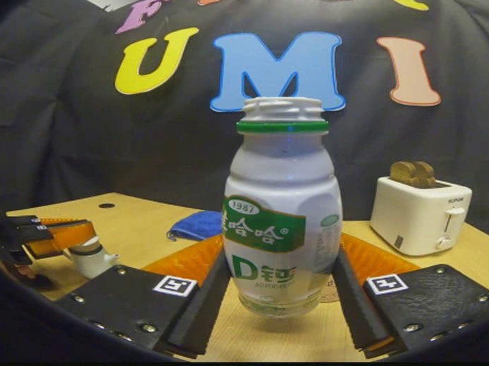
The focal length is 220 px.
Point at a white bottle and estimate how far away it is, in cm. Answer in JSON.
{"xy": [282, 218], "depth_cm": 8.5}
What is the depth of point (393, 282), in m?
0.06
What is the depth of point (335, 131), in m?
0.51
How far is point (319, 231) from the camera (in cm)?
9.1
